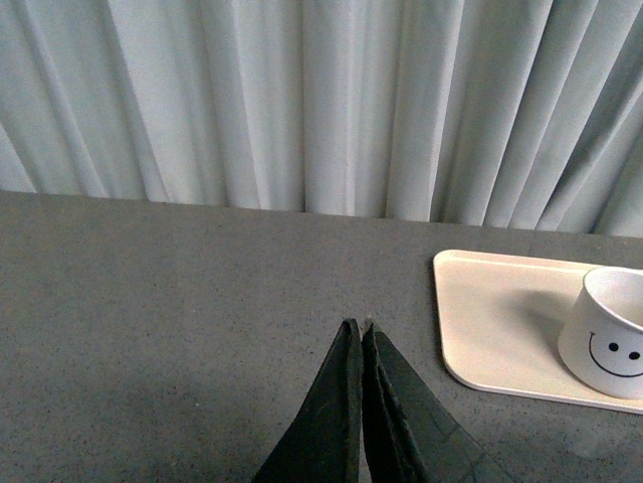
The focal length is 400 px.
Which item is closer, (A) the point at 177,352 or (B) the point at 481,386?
(B) the point at 481,386

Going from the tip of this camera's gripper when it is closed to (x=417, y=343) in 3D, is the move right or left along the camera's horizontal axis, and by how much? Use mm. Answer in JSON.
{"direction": "right", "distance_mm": 90}

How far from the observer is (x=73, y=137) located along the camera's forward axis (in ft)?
1.990

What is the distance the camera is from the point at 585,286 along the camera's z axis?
13.81 inches

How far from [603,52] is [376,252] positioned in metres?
0.348

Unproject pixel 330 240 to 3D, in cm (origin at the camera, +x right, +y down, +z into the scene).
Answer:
(1.3, -0.9, 57.9)

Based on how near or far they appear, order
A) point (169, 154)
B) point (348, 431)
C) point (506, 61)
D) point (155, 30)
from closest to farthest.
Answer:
point (348, 431) < point (506, 61) < point (155, 30) < point (169, 154)

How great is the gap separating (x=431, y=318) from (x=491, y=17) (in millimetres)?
358

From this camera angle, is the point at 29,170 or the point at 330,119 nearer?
the point at 330,119

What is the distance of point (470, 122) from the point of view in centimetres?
55.0

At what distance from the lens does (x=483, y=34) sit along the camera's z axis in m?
0.483

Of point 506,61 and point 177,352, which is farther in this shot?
point 506,61

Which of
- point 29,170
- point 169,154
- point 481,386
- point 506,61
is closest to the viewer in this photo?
point 481,386

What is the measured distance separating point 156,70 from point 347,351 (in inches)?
22.78

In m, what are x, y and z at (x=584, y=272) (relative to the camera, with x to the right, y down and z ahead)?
(0.344, 0.032, 0.520)

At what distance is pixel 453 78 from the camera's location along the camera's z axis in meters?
0.516

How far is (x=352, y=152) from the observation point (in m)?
0.584

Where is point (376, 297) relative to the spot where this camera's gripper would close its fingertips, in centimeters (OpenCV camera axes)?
(5.6, 3.7, 37.0)

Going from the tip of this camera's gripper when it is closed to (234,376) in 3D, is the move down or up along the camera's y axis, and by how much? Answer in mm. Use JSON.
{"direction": "down", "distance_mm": 98}

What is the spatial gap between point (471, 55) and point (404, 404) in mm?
539

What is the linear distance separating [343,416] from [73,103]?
674mm

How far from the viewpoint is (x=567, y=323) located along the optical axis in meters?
0.382

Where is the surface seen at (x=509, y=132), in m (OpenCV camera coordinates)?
(0.246, -0.150, 0.520)

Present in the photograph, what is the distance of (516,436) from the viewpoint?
1.064 ft

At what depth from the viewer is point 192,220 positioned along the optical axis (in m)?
0.624

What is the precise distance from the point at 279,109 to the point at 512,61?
303mm

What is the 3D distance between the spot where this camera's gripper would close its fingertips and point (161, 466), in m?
0.277
